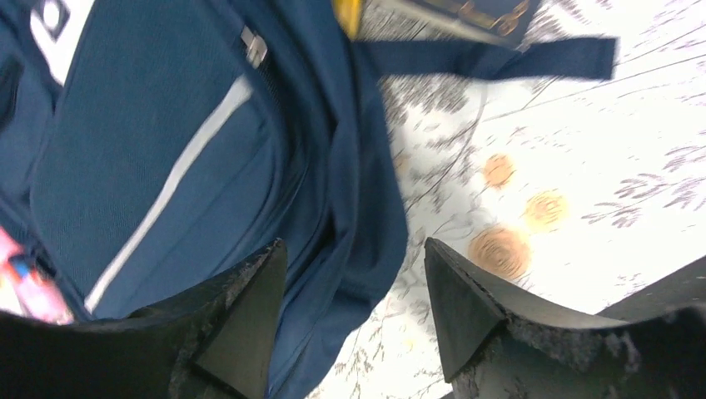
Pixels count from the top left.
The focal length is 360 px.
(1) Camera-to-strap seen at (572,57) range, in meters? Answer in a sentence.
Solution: It's 0.210 m away.
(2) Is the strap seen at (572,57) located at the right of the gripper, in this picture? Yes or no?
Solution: Yes
